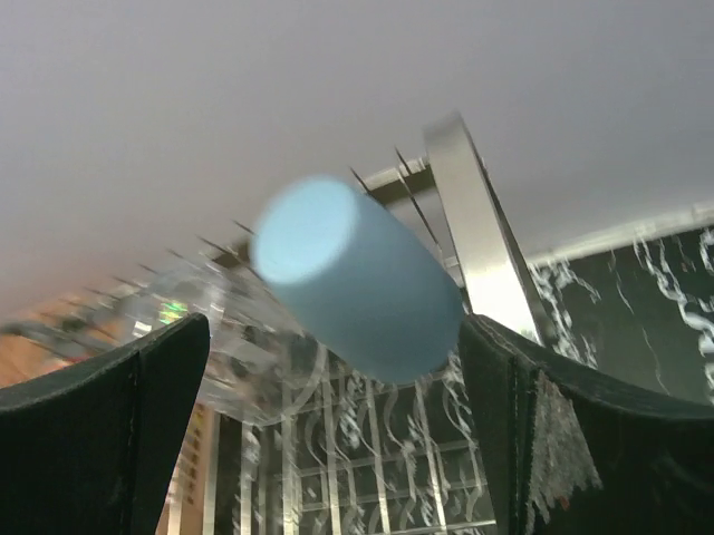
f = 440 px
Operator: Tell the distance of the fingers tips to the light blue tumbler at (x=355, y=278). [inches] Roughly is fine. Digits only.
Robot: 1
